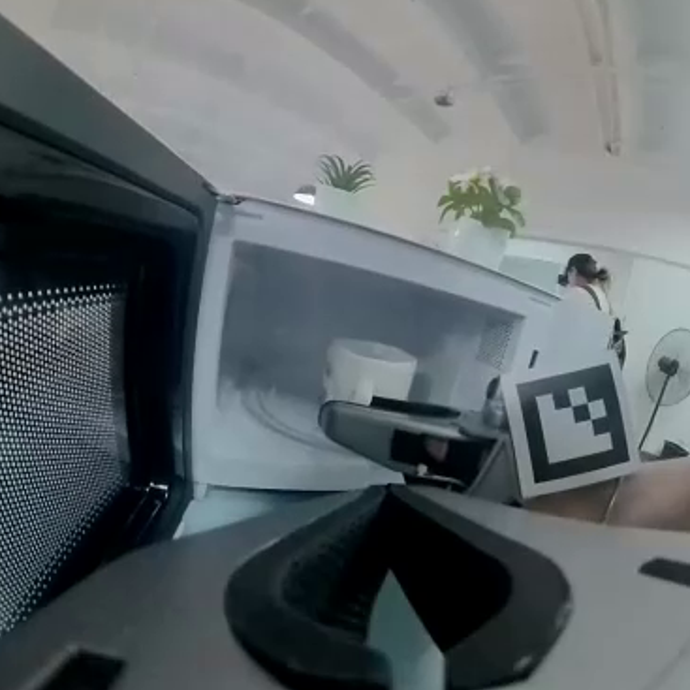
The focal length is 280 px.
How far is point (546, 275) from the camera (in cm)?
330.0
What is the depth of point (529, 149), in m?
3.072
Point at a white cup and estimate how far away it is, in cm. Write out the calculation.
Pixel: (363, 371)
Opposite edges: (325, 367), (412, 379)
Apparent size = √((412 - 325)² + (379 - 367)²) = 88 px
True size ≈ 9.2 cm
Distance from the camera = focal length · true size / apparent size = 280 · 9.2 / 88 = 29.3 cm
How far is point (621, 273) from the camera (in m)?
2.529
